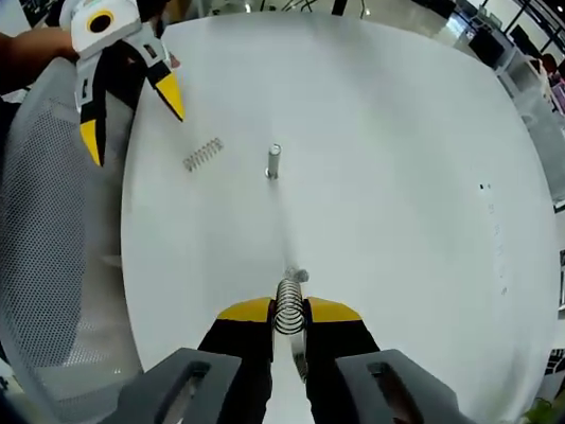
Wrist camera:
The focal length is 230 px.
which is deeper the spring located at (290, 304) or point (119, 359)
Point (119, 359)
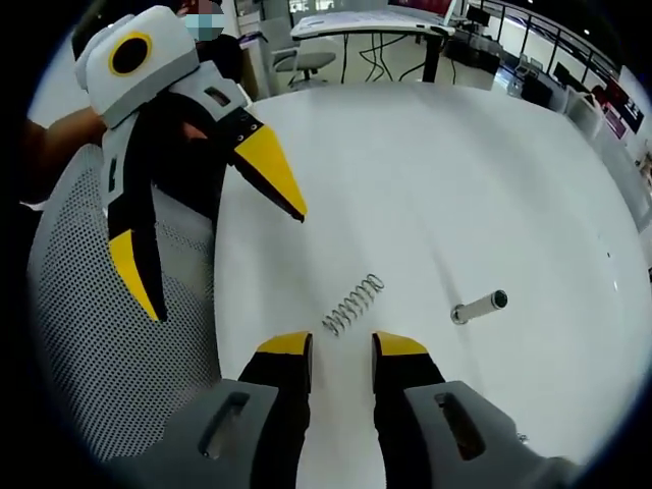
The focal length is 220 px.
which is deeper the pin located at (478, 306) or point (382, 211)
Point (382, 211)
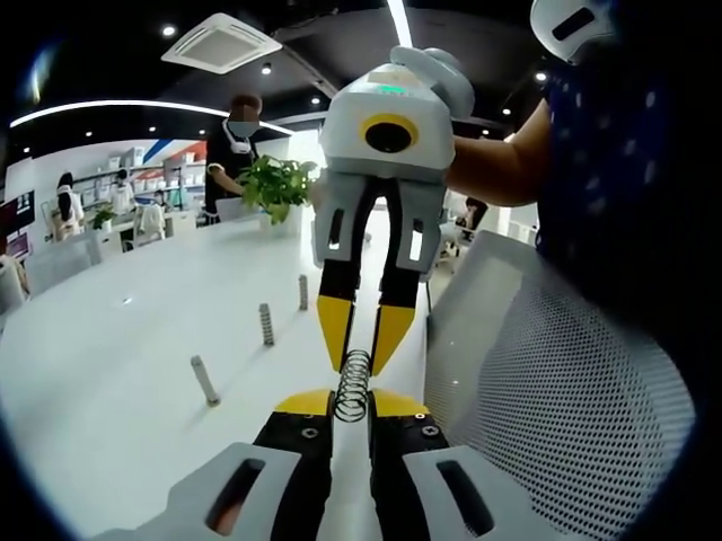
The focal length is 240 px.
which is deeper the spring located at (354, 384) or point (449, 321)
Point (449, 321)
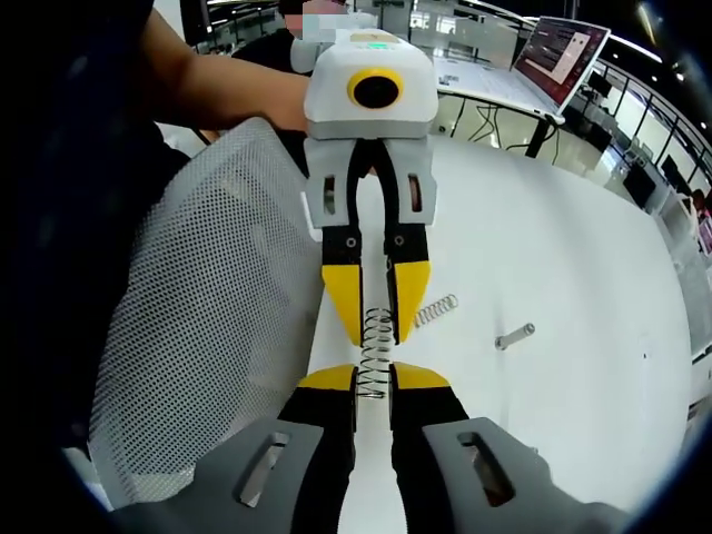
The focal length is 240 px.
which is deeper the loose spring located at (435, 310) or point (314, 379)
The loose spring located at (435, 310)
